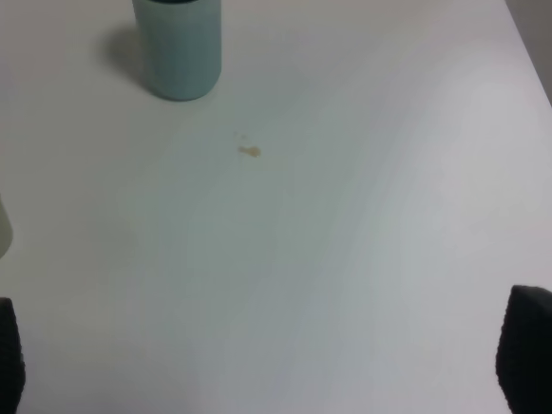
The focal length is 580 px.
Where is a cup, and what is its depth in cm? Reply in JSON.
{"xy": [177, 6], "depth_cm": 41.2}
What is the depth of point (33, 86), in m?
0.497
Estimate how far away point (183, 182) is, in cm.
44.1
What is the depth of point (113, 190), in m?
0.433
